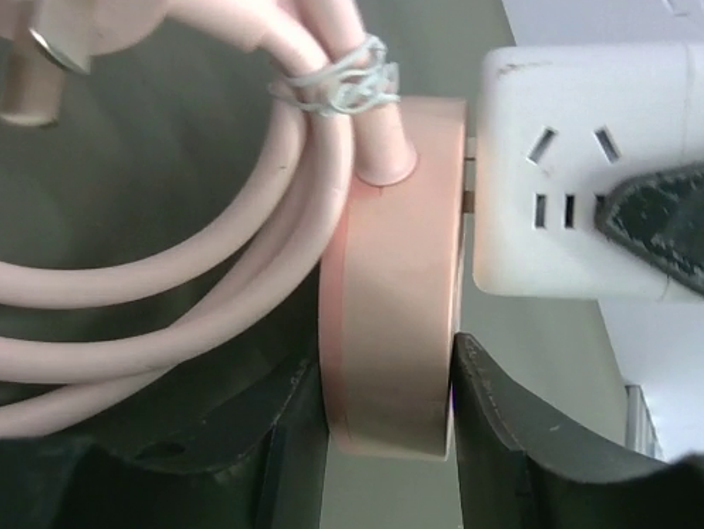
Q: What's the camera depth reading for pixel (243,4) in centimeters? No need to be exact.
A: 8 cm
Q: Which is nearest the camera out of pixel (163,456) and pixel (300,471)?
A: pixel (163,456)
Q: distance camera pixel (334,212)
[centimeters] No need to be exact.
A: 11 cm
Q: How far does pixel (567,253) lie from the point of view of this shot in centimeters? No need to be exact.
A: 12 cm
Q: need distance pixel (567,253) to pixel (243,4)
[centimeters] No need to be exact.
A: 8 cm
